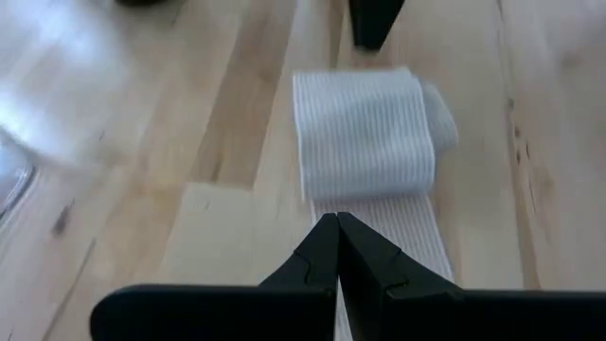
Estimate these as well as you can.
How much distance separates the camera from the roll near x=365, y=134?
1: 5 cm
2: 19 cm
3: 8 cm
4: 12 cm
2
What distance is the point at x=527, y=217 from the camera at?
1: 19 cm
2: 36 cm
1
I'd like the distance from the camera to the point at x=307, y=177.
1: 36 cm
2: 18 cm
2
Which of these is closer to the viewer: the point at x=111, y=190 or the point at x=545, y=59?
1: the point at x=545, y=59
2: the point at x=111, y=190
2
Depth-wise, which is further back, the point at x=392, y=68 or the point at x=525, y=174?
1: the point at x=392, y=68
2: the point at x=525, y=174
1
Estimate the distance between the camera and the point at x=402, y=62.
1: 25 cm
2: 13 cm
1
